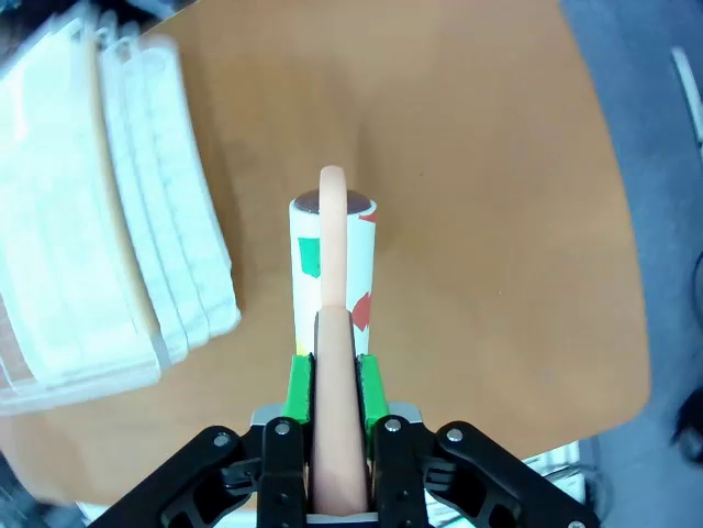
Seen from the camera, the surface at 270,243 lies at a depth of 38.2 cm.
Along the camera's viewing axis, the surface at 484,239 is 35.0 cm out.
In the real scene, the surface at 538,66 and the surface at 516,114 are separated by 5.4 cm, point to point.
